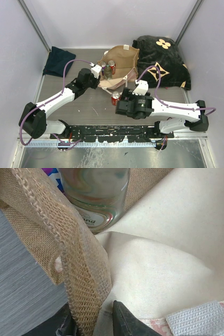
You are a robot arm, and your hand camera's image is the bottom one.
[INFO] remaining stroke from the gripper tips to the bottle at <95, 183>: 3.1 inches
